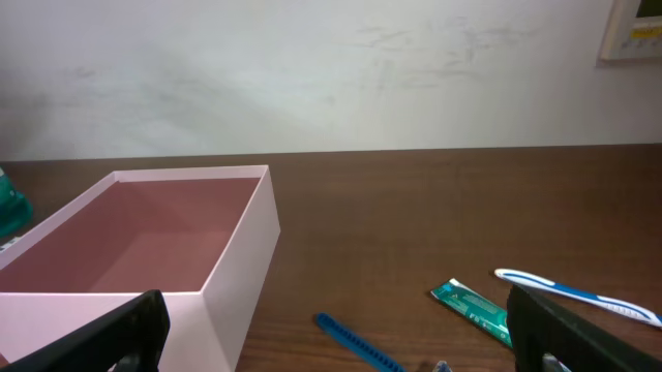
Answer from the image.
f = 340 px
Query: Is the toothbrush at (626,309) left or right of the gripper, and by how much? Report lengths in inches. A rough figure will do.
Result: right 10
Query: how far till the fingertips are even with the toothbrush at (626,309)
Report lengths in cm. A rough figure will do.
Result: 14
